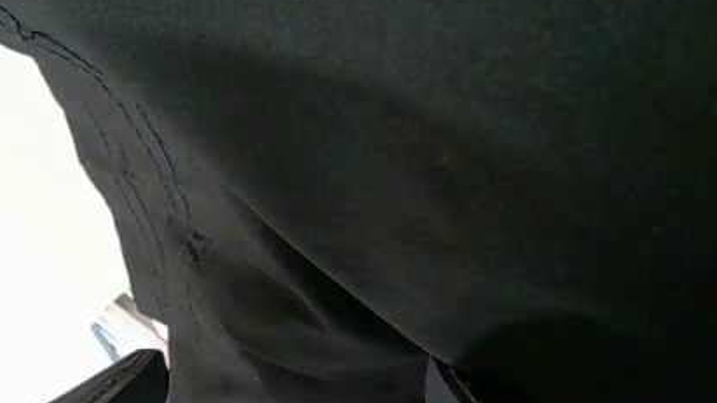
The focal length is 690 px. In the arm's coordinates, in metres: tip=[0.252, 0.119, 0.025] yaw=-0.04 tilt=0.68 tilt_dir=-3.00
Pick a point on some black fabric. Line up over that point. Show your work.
Black fabric: at (534, 126)
Going straight down, the gripper lands at: (336, 319)
Error right in the image ≈ 0.027 m
Error up in the image ≈ 0.072 m
Image right, in the arm's axes = (cos(yaw), sin(yaw)) = (cos(-0.04), sin(-0.04)) = (0.999, -0.040)
Image up, in the arm's axes = (-sin(yaw), cos(yaw)) = (0.040, 0.999)
Move = error right * image right + error up * image up = 0.027 * (0.999, -0.040) + 0.072 * (0.040, 0.999) = (0.030, 0.071) m
New position = tip + move = (0.252, 0.119) + (0.030, 0.071) = (0.282, 0.190) m
Length of the move = sqrt(0.030^2 + 0.071^2) = 0.077 m
Lined up already (within 0.02 m)? 0.077 >= 0.02, so no
